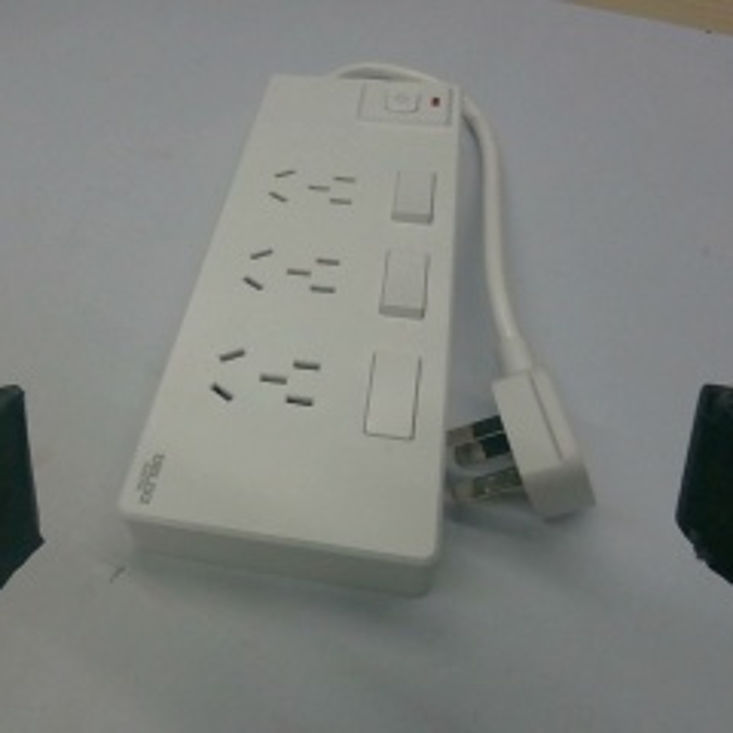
Suppose the image were accidentally flipped horizontally. Would the plug then show up to the right or left of the power strip? Return JSON.

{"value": "left"}

Looking from the camera, should the label 'the plug is on the right of the power strip' be rejected? Return JSON.

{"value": "no"}

